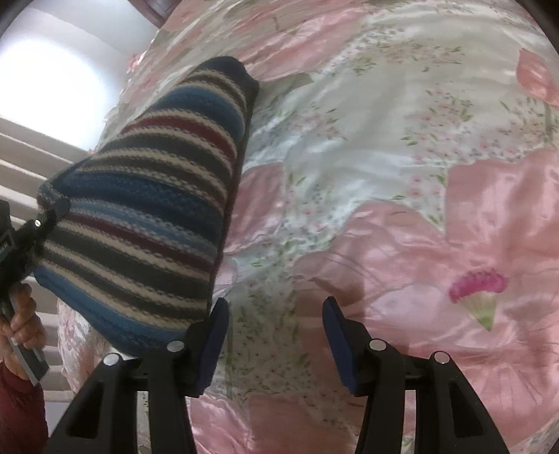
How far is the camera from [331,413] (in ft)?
0.33

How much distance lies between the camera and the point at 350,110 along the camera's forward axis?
0.541 feet

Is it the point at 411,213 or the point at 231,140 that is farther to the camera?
the point at 231,140

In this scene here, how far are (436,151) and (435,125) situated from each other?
2.2 centimetres

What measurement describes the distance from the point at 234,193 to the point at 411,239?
0.16 m

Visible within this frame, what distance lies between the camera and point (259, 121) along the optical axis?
22.5 centimetres

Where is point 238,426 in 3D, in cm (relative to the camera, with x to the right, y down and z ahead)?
(-3.2, 15.9, 12.7)

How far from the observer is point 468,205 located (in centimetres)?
9.8

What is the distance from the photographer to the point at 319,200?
16.0 centimetres

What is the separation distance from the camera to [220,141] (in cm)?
17.1

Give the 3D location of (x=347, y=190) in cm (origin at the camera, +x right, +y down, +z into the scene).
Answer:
(4.6, -2.6, 14.9)

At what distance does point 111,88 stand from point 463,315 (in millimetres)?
2028

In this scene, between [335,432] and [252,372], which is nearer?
[335,432]

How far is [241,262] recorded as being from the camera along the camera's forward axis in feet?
0.61

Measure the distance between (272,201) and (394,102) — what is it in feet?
0.43

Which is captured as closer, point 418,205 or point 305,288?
point 418,205

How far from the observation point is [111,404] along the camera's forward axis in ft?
0.12
